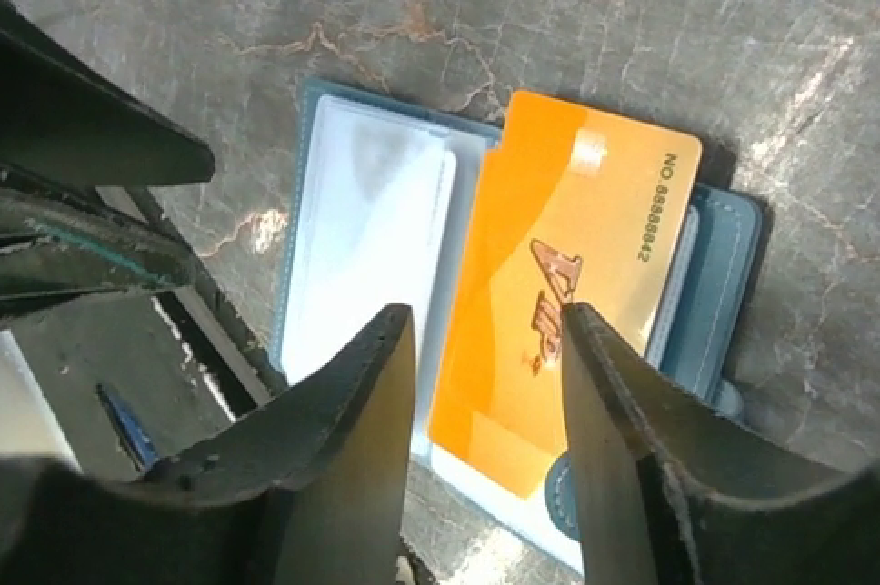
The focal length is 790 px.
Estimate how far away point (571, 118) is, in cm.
18.9
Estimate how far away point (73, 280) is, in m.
0.203
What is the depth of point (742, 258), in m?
0.171
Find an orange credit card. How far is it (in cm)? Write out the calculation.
Position in the image: (586, 178)
Endpoints: (502, 486), (605, 113)
Size in pixels = √((605 − 502)² + (486 − 113)²) = 387 px
Physical size ≈ 10.0 cm
Distance from the camera = focal length × physical size ÷ size in pixels = 790 × 10.0 ÷ 387 = 20.4 cm
